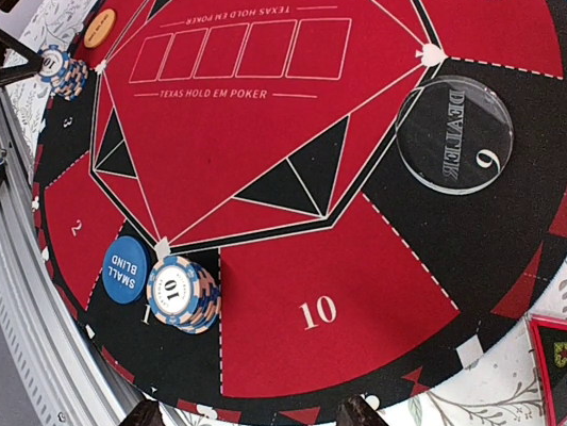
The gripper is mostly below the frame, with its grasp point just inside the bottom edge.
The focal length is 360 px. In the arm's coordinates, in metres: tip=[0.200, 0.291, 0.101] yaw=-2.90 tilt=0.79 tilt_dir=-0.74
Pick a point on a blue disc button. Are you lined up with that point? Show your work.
Blue disc button: at (127, 259)
Spot straight below the gripper: (336, 361)
Error right in the image ≈ -0.143 m
Error up in the image ≈ 0.061 m
Image right, in the arm's axes = (cos(yaw), sin(yaw)) = (cos(-2.90), sin(-2.90)) = (-0.971, -0.239)
Image up, in the arm's axes = (-sin(yaw), cos(yaw)) = (0.239, -0.971)
Move = error right · image right + error up · image up = -0.143 · (-0.971, -0.239) + 0.061 · (0.239, -0.971) = (0.153, -0.025) m
Goal = tip + move = (0.200, 0.291) + (0.153, -0.025) = (0.353, 0.266) m
Length of the move = √(0.153² + (-0.025)²) = 0.155 m
Lined up (within 0.02 m)? 0.155 ≥ 0.02, so no
